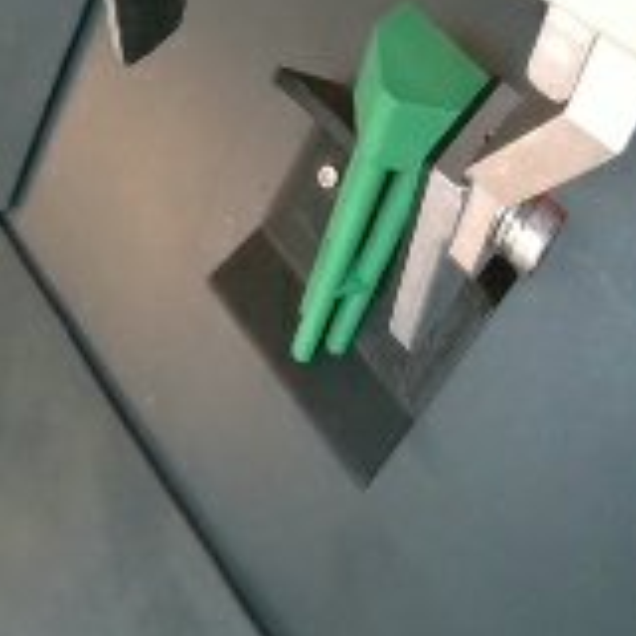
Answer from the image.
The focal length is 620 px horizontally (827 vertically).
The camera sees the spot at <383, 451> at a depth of 33.0 centimetres.
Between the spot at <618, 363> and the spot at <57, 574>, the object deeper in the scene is the spot at <57, 574>.
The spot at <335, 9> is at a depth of 33.4 centimetres.
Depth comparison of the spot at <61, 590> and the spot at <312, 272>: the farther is the spot at <61, 590>.
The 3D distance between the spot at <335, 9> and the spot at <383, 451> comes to 17.8 centimetres.
